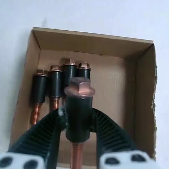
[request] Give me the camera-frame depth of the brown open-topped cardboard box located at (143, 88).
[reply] approx. 189 millimetres
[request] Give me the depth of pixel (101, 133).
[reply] approx. 98 millimetres
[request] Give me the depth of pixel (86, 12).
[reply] approx. 229 millimetres
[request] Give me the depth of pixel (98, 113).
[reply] approx. 123 millimetres
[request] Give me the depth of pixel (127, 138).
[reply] approx. 92 millimetres
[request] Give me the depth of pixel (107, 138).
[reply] approx. 93 millimetres
